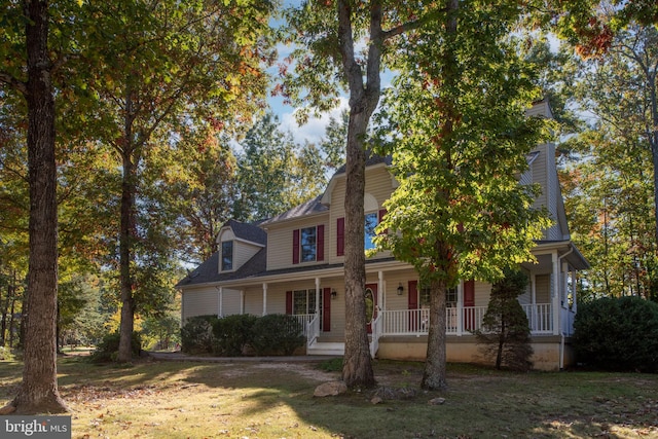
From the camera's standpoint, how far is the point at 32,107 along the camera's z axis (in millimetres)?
7203

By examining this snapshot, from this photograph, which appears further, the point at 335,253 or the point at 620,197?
the point at 620,197

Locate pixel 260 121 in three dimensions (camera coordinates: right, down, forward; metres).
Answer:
(-5.18, -7.40, 39.72)

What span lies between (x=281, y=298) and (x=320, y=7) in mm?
13013

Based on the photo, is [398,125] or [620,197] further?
[620,197]

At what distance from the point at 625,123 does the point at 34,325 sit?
78.0 ft

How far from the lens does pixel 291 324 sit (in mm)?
17844

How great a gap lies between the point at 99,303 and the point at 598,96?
5095 centimetres

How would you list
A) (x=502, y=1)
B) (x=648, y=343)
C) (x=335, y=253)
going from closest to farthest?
(x=502, y=1) → (x=648, y=343) → (x=335, y=253)

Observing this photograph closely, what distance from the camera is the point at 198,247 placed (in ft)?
114

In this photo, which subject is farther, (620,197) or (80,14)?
(620,197)

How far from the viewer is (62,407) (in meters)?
6.86

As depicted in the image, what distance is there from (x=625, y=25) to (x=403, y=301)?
10772 mm

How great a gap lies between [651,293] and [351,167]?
55.6 ft

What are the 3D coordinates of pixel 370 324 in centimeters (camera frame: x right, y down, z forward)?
(140, 354, 1769)

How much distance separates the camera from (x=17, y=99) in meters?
8.72

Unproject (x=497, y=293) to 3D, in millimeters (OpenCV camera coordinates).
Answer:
(4237, 1866, 13219)

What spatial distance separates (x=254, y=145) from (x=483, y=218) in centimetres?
3160

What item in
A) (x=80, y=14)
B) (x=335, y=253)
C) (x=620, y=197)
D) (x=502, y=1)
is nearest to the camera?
(x=80, y=14)

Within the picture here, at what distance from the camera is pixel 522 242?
364 inches

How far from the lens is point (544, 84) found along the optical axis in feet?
92.1

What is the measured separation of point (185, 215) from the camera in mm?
32844

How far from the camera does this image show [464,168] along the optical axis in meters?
8.70
